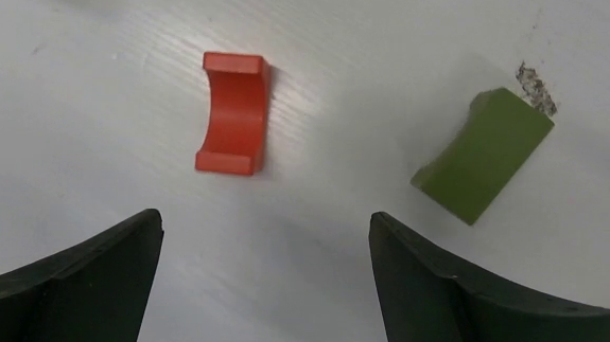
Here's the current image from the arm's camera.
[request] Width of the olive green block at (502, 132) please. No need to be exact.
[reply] 0.03 m
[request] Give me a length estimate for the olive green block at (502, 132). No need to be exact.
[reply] 0.06 m
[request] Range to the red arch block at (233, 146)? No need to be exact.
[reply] 0.22 m
